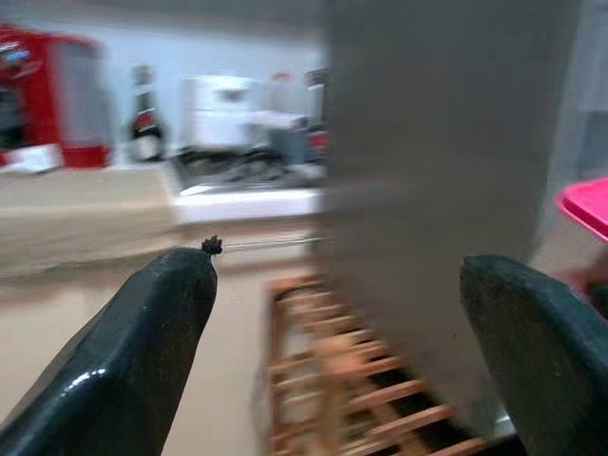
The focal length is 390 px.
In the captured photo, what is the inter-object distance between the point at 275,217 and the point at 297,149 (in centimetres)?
39.6

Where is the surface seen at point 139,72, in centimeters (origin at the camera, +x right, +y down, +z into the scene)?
(-43.1, -39.3, 97.2)

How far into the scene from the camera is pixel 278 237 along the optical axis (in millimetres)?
745

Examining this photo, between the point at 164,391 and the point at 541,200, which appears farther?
the point at 541,200

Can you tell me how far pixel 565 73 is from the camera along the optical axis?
0.293 meters

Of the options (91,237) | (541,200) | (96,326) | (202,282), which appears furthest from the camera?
(91,237)

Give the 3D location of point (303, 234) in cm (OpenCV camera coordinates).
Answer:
(-0.9, 1.5, 76.5)

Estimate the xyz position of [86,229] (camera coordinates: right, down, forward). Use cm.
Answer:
(-34.2, 0.4, 58.9)

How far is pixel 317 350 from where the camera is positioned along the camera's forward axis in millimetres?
568

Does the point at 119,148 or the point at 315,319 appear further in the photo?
the point at 119,148

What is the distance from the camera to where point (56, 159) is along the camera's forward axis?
861 mm

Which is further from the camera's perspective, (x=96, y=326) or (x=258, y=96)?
(x=258, y=96)

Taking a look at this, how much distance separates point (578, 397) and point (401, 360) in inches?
20.06

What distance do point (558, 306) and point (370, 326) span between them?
0.568 m

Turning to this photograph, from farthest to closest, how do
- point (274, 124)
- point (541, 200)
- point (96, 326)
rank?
point (274, 124) > point (541, 200) > point (96, 326)

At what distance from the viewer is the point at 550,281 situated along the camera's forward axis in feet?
0.243

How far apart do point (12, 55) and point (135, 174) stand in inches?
13.28

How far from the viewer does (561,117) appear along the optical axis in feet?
0.996

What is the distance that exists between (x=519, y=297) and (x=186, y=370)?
0.233 ft

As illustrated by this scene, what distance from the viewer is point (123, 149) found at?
1103mm

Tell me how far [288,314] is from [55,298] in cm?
40.8

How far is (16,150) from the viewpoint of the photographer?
0.833 m

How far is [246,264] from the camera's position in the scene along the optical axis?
0.739 m
